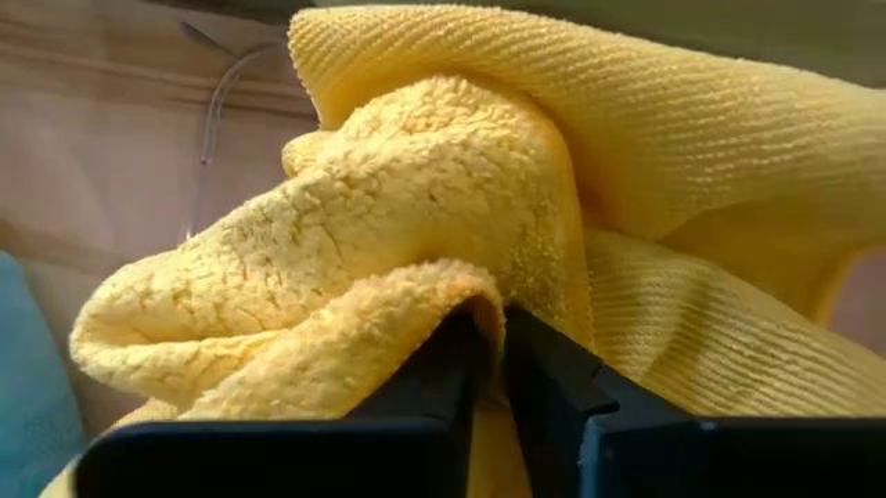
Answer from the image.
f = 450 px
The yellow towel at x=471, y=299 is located 2.5 cm from the end effector's fingertips.
